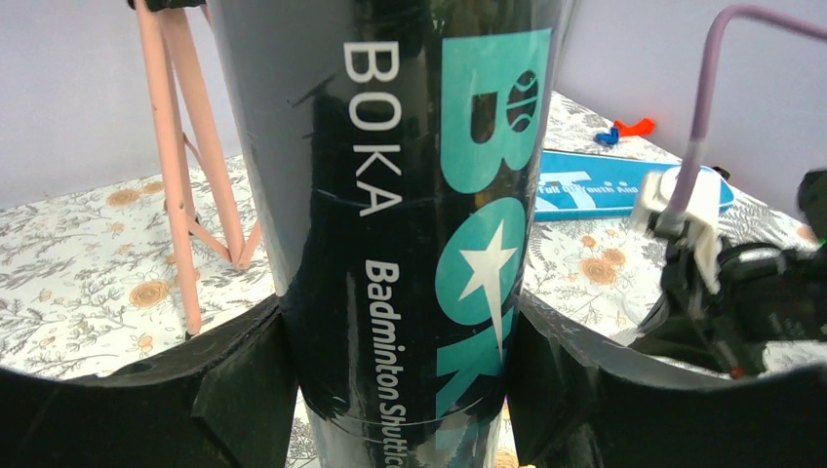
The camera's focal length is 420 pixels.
Seen from the camera, the black lettered tube at (391,92) lies at a depth of 6.3 cm.
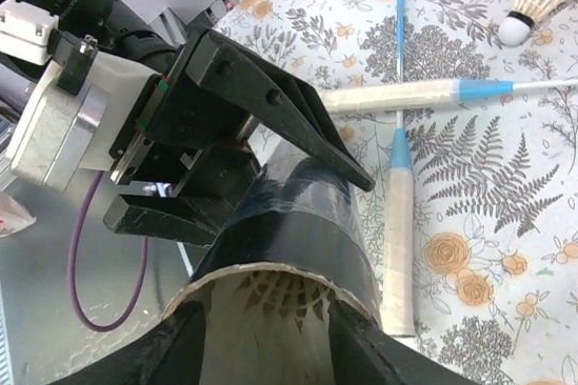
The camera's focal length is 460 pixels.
Seen from the camera, the shuttlecock tube at (286,263) lies at a depth of 12.2 cm.
